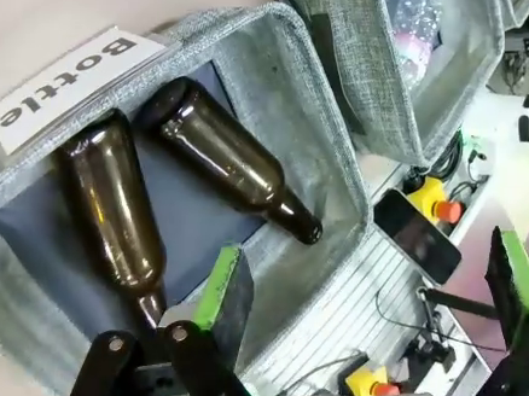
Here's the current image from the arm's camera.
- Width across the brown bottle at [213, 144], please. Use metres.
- About 0.047 metres
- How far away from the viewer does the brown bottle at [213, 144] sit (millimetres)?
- About 305 millimetres
